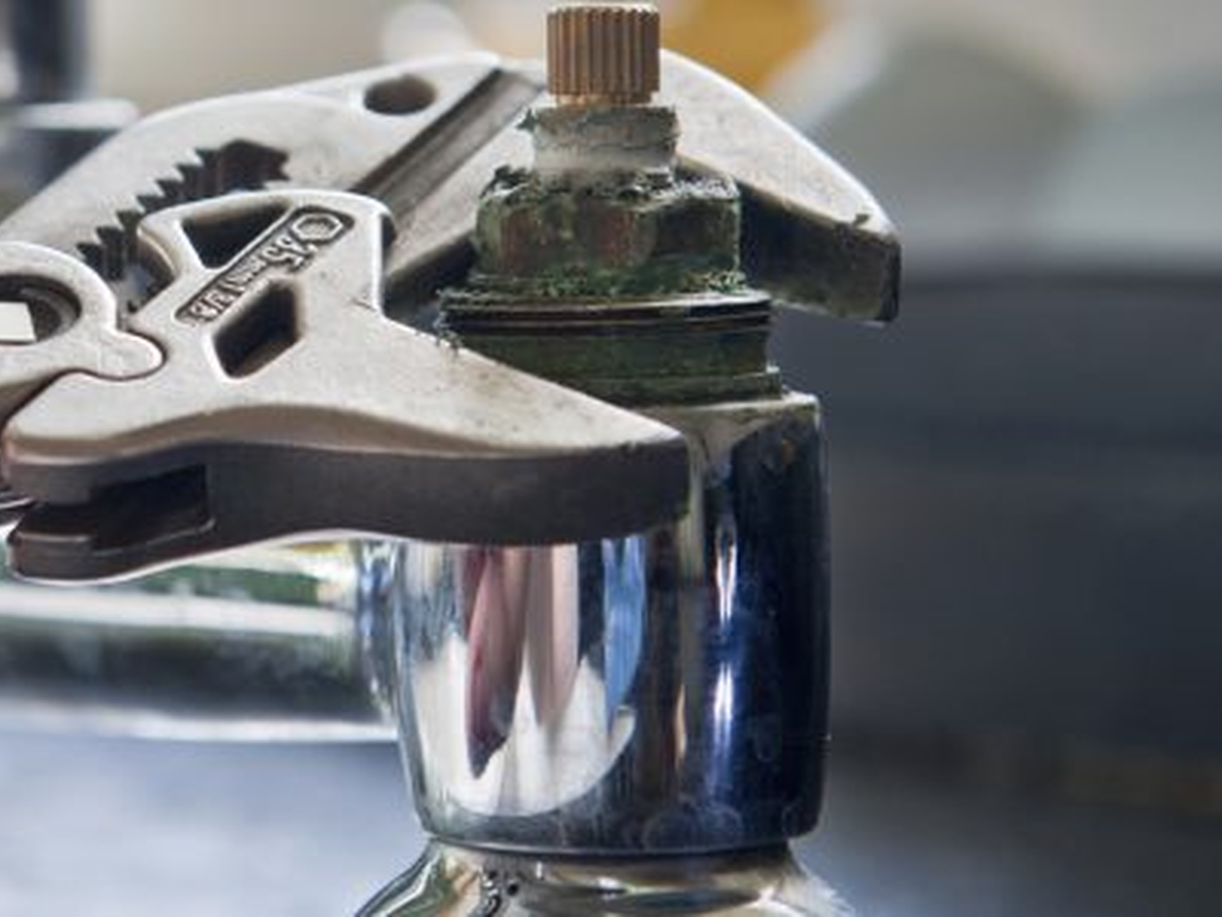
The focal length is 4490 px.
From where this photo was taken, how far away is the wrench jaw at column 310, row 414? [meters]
0.321 metres
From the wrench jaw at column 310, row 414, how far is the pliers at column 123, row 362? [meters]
0.021 metres
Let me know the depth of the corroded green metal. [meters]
0.345 metres
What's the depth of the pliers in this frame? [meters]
0.337 metres
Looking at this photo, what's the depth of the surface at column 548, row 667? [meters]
0.350 metres
